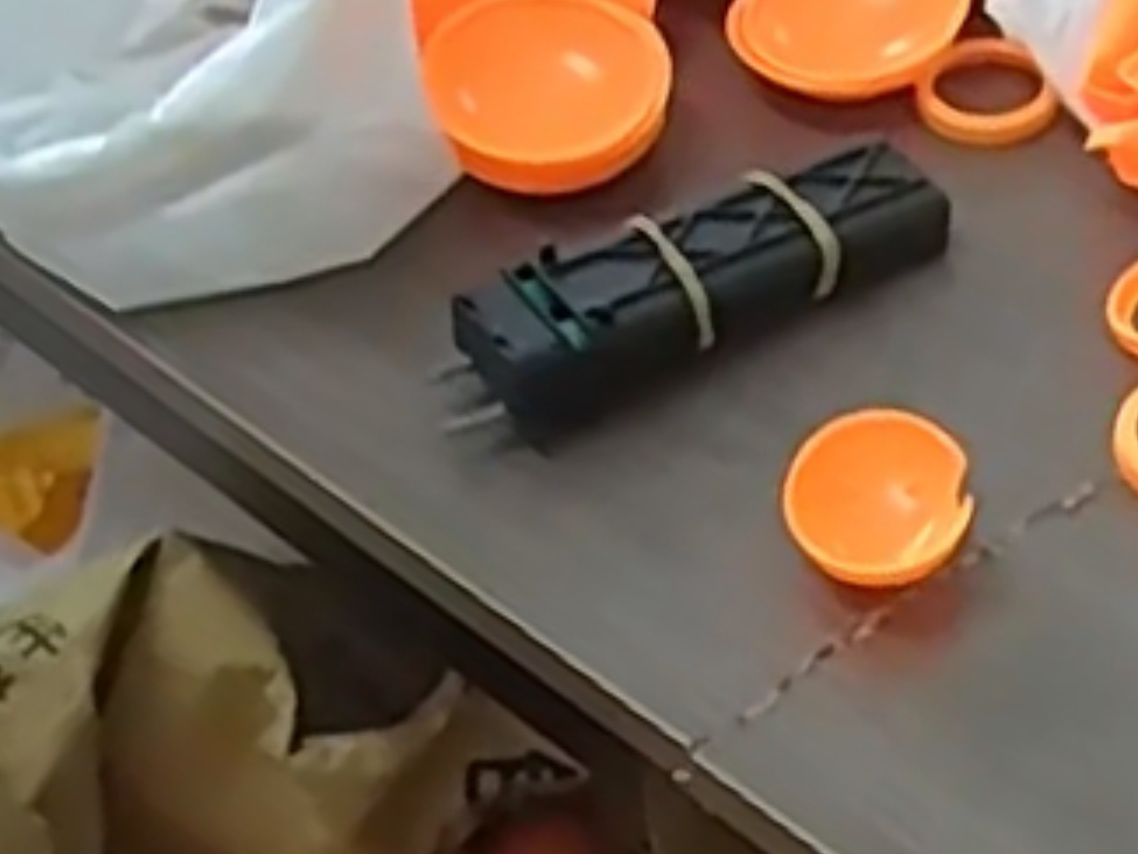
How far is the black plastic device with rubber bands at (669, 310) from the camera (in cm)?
43.7
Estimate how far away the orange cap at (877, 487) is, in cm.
39.2
